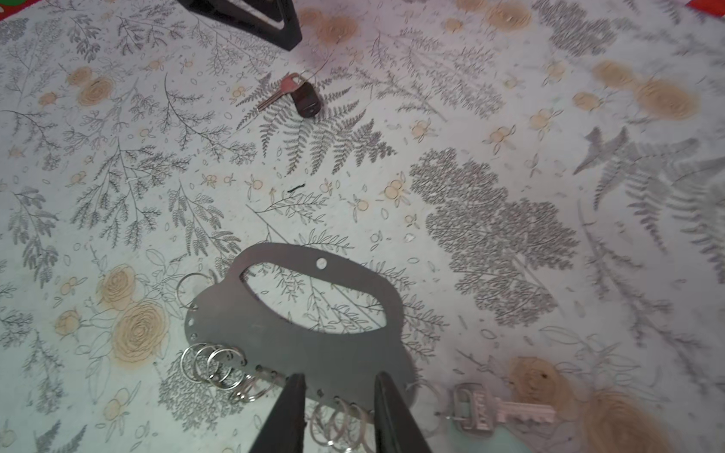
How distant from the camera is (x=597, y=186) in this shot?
220mm

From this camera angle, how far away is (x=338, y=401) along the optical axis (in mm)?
167

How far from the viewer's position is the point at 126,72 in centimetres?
29.6

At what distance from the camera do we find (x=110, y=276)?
20.2 centimetres

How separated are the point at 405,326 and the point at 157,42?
1.285ft

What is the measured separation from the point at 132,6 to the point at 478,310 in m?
0.51

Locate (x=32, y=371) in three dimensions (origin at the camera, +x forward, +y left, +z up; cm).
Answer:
(17.6, 22.4, -9.2)

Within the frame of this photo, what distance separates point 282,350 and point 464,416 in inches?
4.35

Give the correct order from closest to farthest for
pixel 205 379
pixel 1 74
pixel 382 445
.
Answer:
pixel 382 445 → pixel 205 379 → pixel 1 74

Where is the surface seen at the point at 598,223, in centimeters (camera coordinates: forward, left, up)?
(20.9, -15.8, 0.2)

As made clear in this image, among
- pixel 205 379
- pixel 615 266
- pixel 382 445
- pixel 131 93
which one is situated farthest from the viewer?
pixel 131 93

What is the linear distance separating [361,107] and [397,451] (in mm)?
244

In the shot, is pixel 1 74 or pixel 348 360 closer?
pixel 348 360

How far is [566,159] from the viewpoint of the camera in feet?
0.75

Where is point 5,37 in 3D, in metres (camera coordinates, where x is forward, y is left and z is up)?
(0.336, 0.463, 0.230)

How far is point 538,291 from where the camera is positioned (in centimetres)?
19.1

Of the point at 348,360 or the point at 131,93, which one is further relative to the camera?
the point at 131,93

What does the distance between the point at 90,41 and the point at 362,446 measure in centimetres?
48.8

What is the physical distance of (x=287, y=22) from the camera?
198mm

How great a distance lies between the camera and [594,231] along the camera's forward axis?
0.21m

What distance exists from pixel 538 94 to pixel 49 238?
423 millimetres

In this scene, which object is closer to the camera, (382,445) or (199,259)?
(382,445)

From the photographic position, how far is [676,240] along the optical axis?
20.2 cm
